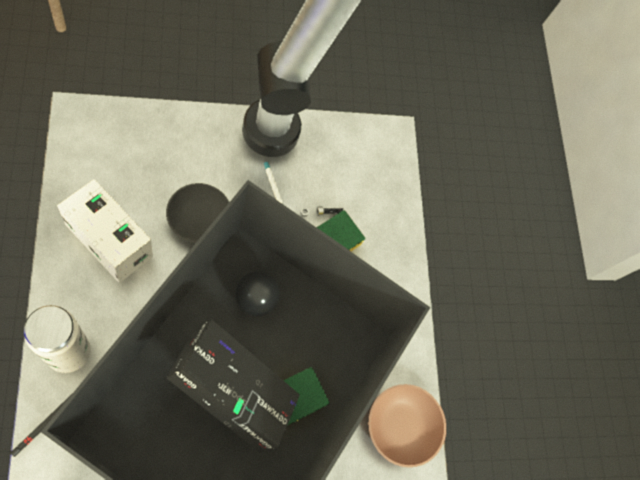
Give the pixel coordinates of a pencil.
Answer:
[35, 432]

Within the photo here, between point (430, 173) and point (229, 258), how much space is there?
1.078 m

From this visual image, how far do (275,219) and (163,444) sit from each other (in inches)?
13.74

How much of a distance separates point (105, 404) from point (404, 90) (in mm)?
1440

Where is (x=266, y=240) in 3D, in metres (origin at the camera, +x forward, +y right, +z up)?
(1.044, -0.082, -0.001)

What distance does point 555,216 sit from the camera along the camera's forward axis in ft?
6.649

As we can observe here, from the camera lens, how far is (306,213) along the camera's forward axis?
1.103m

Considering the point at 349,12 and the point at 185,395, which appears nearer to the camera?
the point at 349,12

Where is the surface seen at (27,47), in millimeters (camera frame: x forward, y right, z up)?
(1889, -815, 537)

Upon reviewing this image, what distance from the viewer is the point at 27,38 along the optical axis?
6.227ft

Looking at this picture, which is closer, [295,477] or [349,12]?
[349,12]

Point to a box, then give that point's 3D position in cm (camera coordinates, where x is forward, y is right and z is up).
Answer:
(106, 230), at (95.1, -30.0, 1.3)

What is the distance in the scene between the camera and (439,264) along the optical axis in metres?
1.900

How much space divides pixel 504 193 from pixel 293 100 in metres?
1.200

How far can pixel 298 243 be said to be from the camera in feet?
3.216

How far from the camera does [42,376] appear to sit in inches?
37.12

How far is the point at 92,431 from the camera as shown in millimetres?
928

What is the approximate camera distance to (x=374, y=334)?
1052 mm

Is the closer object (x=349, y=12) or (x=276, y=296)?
(x=349, y=12)
